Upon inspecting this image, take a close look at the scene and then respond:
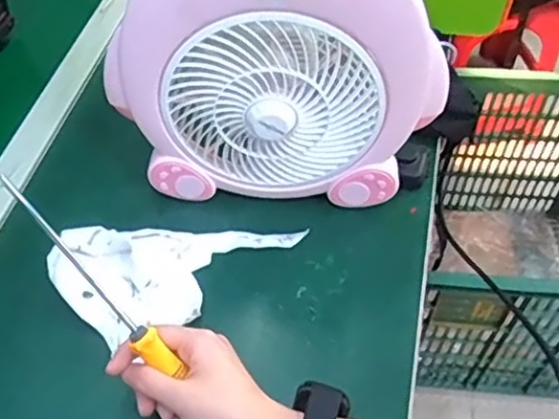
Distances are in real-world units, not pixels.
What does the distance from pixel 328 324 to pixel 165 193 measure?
0.202 meters

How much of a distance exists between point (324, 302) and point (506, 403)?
2.583 ft

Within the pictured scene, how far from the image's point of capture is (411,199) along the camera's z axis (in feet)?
2.038

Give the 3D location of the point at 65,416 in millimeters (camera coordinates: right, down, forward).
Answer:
(-169, 164, 498)

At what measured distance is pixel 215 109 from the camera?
530 mm

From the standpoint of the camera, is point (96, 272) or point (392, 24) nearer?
point (392, 24)

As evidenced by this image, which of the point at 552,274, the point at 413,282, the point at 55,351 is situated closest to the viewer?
the point at 55,351

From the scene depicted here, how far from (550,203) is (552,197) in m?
0.014

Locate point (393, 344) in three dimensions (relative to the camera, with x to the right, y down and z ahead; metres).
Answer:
(0.096, 0.114, 0.546)

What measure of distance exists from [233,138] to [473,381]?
34.05 inches

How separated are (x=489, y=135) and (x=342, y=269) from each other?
82.7 centimetres

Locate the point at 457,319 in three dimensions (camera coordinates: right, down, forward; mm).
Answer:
(280, 175, 1034)

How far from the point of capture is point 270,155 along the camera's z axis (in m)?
0.571

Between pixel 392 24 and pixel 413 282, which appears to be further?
pixel 413 282

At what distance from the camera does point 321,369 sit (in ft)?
1.731

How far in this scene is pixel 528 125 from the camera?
124.8cm

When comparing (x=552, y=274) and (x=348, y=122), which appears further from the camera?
(x=552, y=274)

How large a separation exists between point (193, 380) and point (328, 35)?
10.63 inches

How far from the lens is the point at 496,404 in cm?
120.3

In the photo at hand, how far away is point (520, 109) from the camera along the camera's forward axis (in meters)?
1.228

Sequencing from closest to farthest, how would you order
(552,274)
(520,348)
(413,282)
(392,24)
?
(392,24), (413,282), (520,348), (552,274)

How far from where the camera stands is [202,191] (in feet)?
2.002

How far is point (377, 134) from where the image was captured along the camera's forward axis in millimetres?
553
